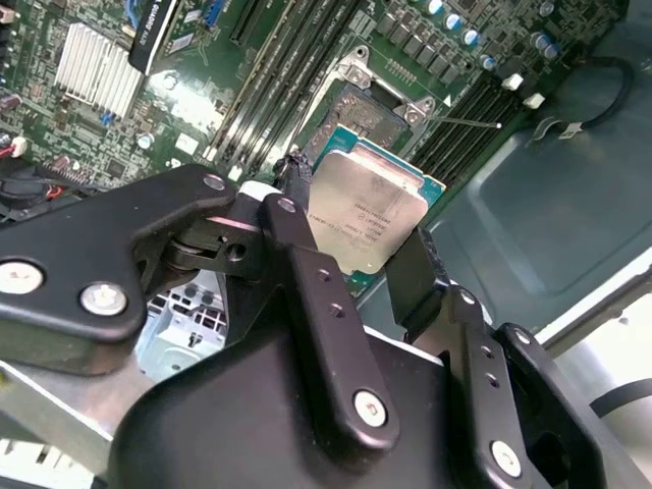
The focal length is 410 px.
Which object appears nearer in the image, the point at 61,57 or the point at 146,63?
the point at 146,63

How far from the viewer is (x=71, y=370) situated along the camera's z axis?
61mm

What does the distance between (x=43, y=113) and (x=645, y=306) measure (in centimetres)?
51.7

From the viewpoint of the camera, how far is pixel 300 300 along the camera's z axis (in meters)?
0.081

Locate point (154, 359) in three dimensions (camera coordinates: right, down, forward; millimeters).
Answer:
(-121, 84, 285)

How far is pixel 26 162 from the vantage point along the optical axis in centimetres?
28.8

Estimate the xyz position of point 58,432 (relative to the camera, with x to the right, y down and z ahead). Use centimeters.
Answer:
(-4.0, 2.9, 6.0)

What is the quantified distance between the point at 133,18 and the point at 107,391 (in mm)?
248

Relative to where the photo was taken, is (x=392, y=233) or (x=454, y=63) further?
(x=454, y=63)

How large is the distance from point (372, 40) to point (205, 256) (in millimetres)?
200

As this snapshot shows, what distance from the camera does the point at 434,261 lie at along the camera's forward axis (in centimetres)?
14.0

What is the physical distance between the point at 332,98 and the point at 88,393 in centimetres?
24.0

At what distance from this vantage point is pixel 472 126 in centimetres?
27.6

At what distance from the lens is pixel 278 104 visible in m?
0.265

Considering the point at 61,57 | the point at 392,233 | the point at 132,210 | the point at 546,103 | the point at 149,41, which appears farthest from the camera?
the point at 546,103

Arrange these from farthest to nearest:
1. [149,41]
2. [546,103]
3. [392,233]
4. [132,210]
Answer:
1. [546,103]
2. [149,41]
3. [392,233]
4. [132,210]

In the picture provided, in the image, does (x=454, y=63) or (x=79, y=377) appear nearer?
(x=79, y=377)

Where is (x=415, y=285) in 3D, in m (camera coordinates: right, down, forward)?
(0.031, 0.015, 0.140)

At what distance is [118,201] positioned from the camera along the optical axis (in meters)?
0.085

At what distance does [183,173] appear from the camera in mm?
105

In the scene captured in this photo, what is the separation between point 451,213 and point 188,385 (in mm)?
272

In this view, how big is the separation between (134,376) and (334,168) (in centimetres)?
9.5

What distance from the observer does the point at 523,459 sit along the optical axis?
7.1cm
